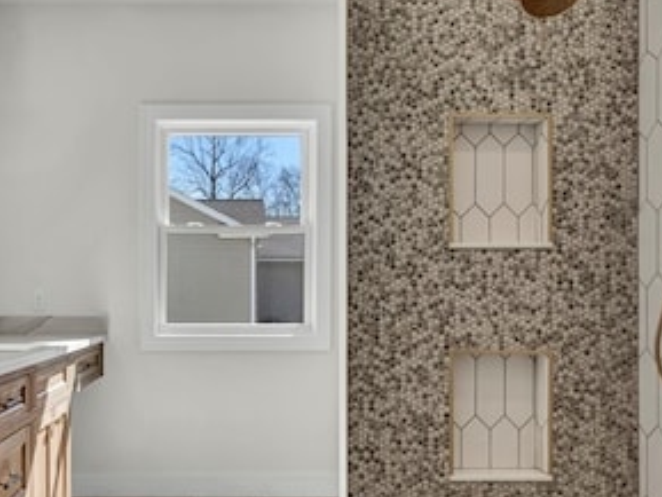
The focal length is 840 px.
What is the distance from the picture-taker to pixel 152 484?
4.25 metres

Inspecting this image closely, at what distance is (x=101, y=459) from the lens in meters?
4.23

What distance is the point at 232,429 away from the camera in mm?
4355

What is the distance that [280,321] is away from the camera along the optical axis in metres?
4.51

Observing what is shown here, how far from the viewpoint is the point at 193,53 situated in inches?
175

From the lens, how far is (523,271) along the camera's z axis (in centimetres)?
282

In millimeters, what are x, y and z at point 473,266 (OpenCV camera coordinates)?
(448, 64, 2809)

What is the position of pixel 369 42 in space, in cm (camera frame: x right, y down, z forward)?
(11, -66, 280)

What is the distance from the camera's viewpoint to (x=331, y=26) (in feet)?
15.0

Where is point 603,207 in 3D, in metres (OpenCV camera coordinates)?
(0.86, -0.12, 2.86)

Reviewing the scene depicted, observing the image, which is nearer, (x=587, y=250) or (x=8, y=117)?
(x=587, y=250)

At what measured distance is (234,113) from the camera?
14.5 ft

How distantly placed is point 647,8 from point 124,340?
2.79m

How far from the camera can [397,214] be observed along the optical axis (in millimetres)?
2787

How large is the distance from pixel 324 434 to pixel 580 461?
1844mm

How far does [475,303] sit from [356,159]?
1.98 feet

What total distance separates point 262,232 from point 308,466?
4.14 ft

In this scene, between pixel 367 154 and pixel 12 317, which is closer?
pixel 367 154

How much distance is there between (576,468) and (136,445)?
235cm

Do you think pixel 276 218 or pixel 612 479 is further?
pixel 276 218

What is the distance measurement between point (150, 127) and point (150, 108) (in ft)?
0.31
